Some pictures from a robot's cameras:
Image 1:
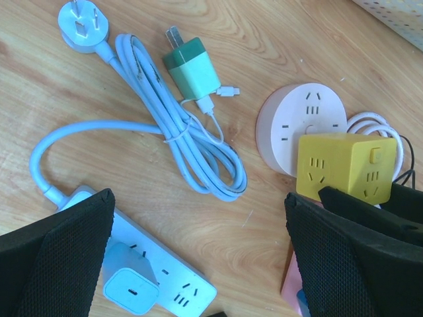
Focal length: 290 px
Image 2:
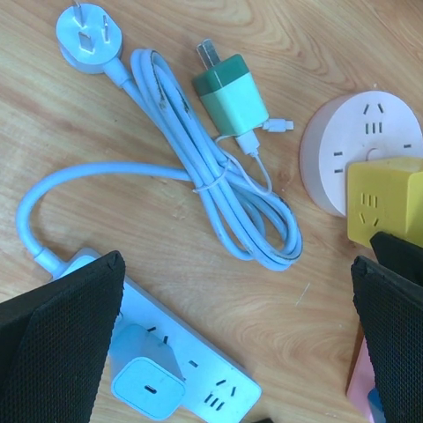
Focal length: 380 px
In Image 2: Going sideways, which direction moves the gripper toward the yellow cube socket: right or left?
Right
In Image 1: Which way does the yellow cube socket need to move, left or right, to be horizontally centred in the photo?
Left
